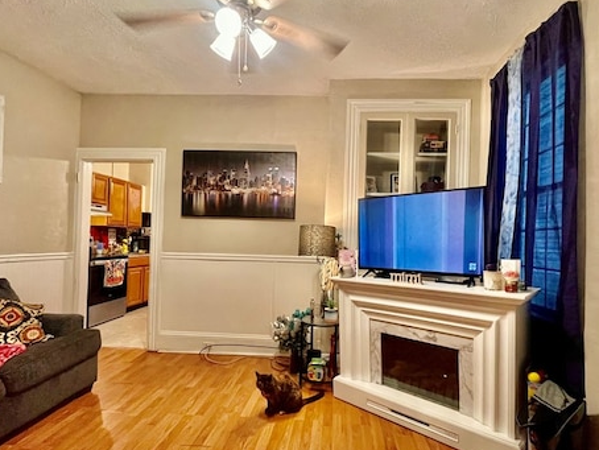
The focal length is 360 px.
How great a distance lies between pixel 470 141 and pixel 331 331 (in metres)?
2.02

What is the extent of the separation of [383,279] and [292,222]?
1382 mm

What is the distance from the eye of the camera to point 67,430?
219 cm

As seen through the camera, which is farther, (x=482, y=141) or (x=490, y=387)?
(x=482, y=141)

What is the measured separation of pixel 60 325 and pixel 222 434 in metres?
1.45

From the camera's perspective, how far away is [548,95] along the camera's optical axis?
76.4 inches

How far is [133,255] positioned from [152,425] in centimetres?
408

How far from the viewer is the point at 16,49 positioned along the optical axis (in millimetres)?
3068

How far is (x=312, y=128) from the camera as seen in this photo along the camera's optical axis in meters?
3.67

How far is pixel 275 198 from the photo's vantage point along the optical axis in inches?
144

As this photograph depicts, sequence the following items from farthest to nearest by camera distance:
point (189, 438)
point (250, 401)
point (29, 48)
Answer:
point (29, 48) → point (250, 401) → point (189, 438)

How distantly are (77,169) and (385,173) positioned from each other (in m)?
3.16

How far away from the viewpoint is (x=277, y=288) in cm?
361

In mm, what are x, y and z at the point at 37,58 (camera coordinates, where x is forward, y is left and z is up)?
(3215, 2170, 1381)

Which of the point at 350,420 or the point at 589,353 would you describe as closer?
the point at 589,353

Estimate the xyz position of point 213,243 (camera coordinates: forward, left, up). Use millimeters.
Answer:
(3758, 871, -198)

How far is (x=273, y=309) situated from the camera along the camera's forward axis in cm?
360

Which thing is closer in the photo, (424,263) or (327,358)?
(424,263)

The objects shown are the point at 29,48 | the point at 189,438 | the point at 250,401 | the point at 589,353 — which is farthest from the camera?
the point at 29,48

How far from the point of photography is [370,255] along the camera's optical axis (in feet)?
8.73

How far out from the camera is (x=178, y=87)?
3695 millimetres

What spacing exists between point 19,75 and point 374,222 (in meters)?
3.24

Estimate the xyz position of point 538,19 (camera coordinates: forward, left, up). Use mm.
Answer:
(2177, -1502, 1282)
